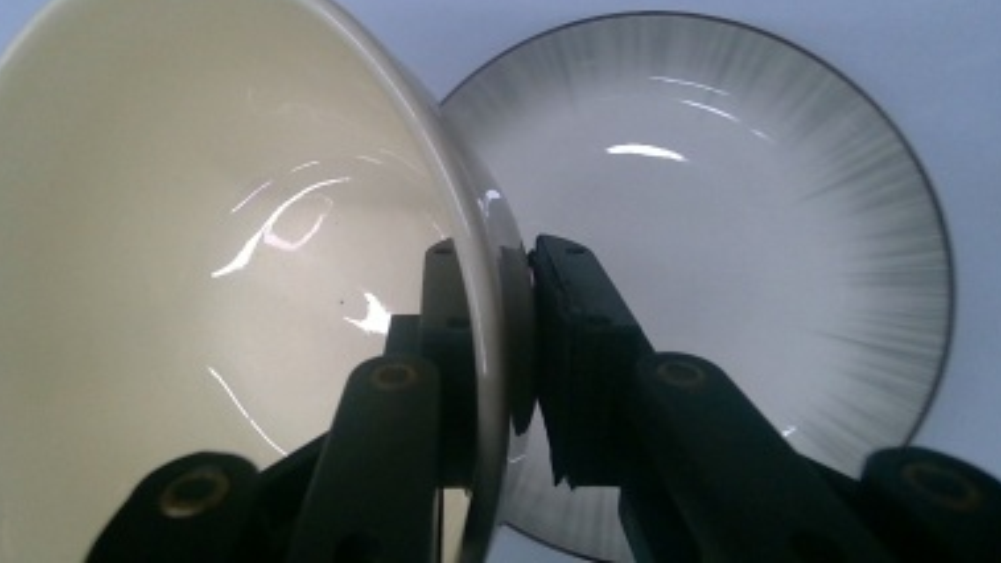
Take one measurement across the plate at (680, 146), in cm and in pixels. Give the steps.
Real span ≈ 15.7 cm
Opposite edges: (537, 38), (941, 367)
Span in the image = sqrt((941 - 537)^2 + (367 - 38)^2) = 521 px
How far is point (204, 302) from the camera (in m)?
0.162
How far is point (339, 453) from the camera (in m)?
0.056
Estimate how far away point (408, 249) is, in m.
0.135
